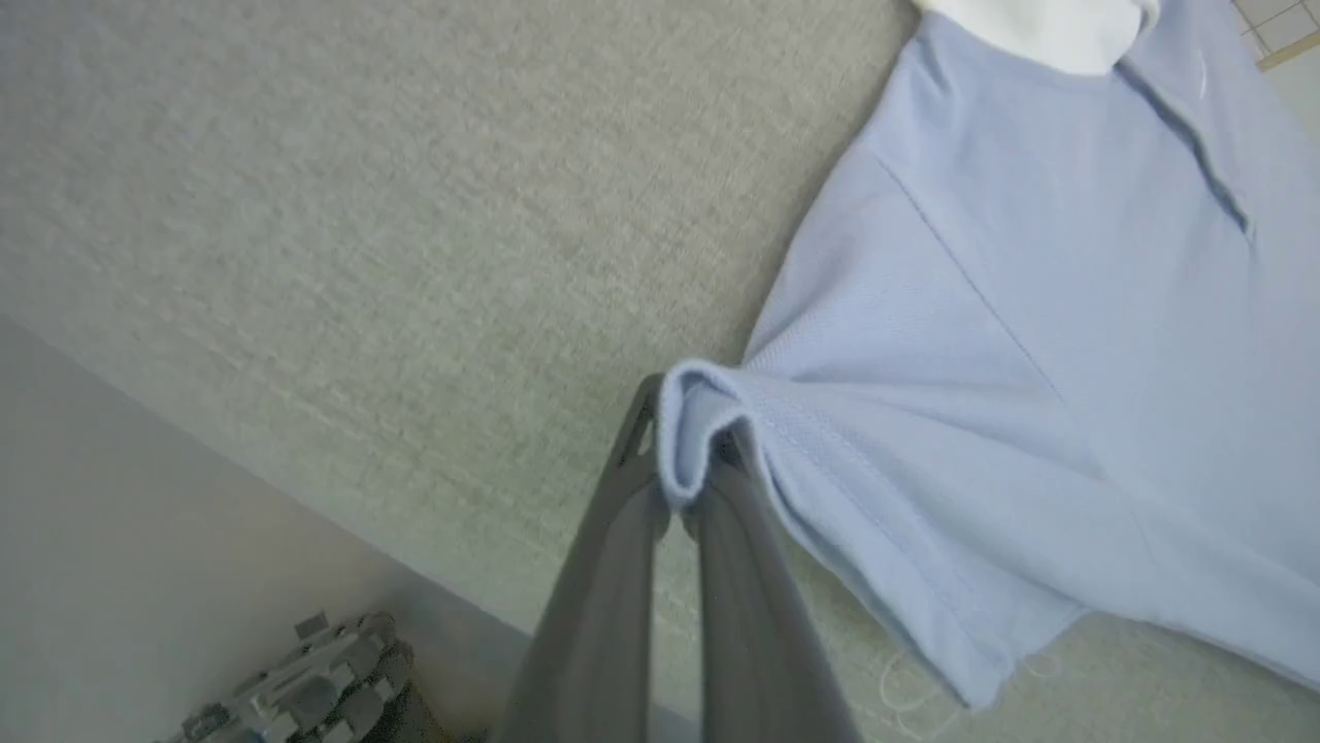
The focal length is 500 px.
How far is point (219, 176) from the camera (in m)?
0.11
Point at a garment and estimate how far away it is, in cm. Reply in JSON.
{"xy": [1015, 404], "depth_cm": 15.1}
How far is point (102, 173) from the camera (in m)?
0.10
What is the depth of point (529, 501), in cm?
12.3
